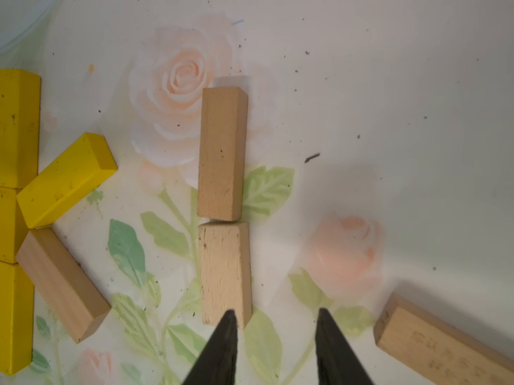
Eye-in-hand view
What's the biggest dimension of the pale wood block at <79, 306>?
[A] 14.9 cm [B] 9.2 cm
[B] 9.2 cm
Distance of the yellow bar at <17, 84> relative to the pale wood block at <79, 306>?
[A] 9.6 cm [B] 5.4 cm [C] 17.0 cm
[C] 17.0 cm
